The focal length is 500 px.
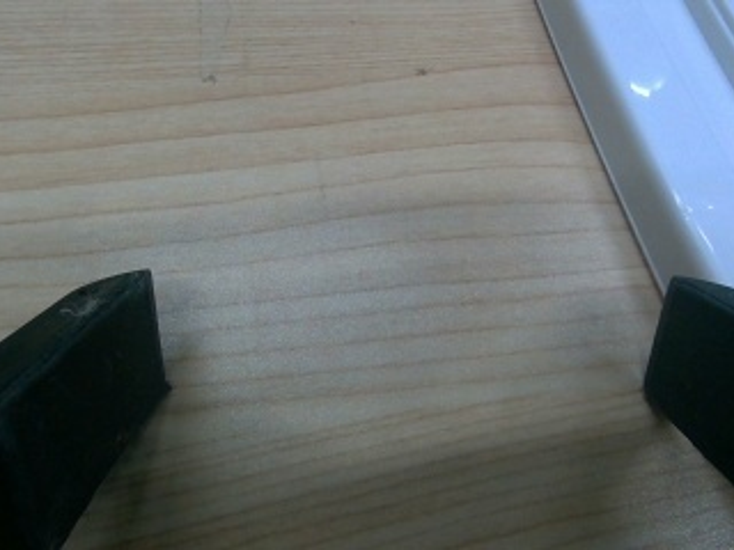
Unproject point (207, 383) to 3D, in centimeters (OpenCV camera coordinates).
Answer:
(-3.1, 2.1, 9.5)

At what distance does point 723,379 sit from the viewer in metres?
0.073

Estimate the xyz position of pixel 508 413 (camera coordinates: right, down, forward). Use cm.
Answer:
(2.7, 2.6, 9.4)

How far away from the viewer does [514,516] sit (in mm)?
87

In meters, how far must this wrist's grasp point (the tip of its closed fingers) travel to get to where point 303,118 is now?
0.053

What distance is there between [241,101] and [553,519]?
0.114 m

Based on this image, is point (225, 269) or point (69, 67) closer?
point (225, 269)

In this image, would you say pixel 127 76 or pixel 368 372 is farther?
pixel 127 76

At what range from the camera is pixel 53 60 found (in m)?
0.130

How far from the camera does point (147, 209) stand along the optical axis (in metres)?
0.111

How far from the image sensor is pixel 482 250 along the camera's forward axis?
0.109m

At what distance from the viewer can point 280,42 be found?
5.27 inches

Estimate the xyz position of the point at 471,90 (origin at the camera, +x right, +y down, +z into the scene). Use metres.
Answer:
(0.027, -0.047, 0.128)

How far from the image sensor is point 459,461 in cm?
9.0

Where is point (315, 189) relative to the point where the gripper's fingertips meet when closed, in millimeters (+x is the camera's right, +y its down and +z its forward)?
(-19, -27, 1)

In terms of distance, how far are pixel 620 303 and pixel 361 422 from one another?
59 mm

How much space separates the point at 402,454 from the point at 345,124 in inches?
3.05

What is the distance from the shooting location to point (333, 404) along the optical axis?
0.094m

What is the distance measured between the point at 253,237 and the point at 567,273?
68 millimetres

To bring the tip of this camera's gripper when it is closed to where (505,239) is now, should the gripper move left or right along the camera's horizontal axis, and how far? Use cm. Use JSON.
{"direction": "right", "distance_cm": 2.3}

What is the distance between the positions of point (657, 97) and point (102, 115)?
13.4 centimetres

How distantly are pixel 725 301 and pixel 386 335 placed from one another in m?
0.056

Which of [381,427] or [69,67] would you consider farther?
[69,67]

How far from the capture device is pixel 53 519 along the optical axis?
2.38 inches

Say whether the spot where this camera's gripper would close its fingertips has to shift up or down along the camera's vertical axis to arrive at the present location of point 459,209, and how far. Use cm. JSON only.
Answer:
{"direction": "up", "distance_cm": 2.2}
